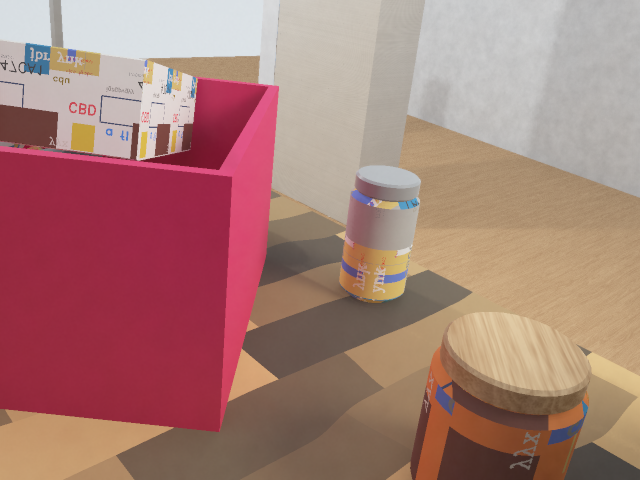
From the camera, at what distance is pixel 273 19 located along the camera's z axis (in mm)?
2942

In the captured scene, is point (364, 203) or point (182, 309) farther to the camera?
point (364, 203)

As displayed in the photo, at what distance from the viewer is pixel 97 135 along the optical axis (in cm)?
40.2

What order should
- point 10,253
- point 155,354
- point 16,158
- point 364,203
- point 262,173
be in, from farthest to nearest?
point 364,203
point 262,173
point 155,354
point 10,253
point 16,158

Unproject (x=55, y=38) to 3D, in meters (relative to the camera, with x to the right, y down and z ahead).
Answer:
(-1.381, -1.052, 3.322)

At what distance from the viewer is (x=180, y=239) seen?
13.72 inches

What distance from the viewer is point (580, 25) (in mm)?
3288

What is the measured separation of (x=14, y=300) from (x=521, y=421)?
28.6cm

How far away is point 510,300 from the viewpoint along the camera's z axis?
2025 mm

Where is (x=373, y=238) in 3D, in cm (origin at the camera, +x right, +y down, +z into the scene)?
(4.6, -0.1, 54.3)

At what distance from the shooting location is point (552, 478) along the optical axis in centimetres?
33.2

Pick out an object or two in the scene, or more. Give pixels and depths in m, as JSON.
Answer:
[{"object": "jar", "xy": [501, 402], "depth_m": 0.313}]

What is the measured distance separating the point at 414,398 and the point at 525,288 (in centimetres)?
177.3

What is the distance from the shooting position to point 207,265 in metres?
0.35

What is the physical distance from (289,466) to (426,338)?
190mm

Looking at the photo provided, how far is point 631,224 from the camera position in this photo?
2.81m

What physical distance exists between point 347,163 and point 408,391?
1.95 m

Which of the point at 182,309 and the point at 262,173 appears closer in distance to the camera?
the point at 182,309
